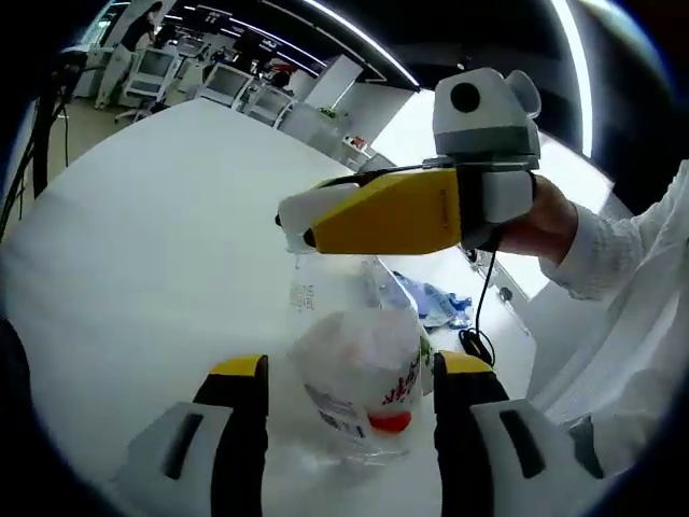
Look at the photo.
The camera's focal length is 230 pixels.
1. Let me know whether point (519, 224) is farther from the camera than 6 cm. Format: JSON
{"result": true}
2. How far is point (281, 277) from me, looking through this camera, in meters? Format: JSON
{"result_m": 0.23}
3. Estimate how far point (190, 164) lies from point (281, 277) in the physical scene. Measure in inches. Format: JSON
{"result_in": 10}
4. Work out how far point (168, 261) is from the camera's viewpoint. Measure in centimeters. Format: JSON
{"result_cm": 15}
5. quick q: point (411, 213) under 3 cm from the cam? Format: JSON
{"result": false}
